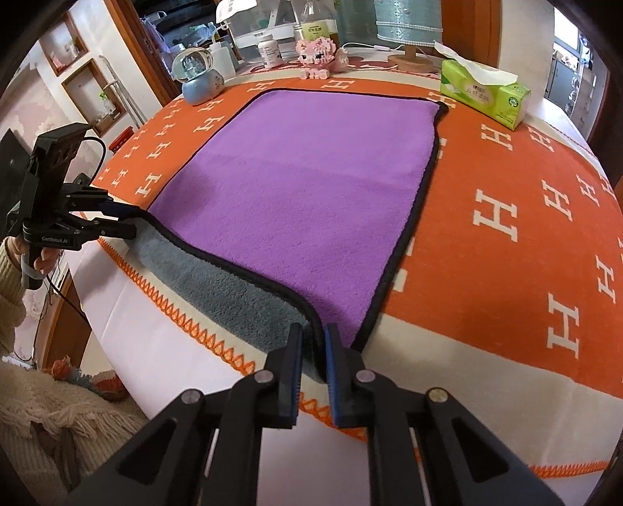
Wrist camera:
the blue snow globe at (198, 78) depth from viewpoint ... 0.360 m
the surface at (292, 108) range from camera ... 0.283 m
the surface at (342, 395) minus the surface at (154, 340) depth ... -0.100 m
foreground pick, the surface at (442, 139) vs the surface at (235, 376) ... The surface at (235, 376)
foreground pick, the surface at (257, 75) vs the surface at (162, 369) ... The surface at (162, 369)
